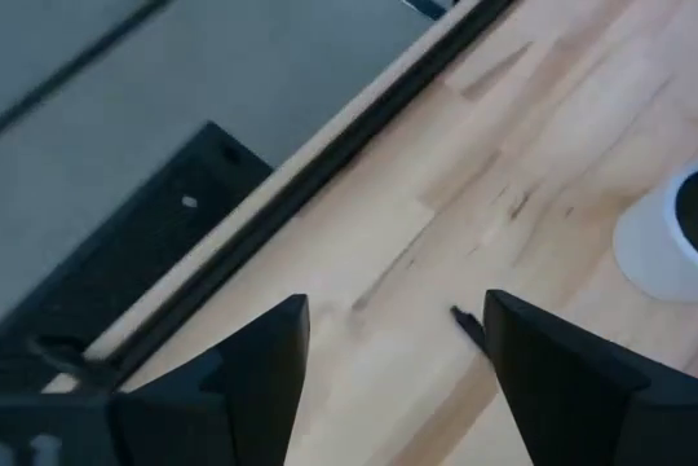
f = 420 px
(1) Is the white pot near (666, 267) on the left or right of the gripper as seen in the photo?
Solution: right
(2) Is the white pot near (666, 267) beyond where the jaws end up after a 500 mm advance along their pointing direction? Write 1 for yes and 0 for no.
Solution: 0
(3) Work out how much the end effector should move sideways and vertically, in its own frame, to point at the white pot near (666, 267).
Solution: 227 mm right, 74 mm down
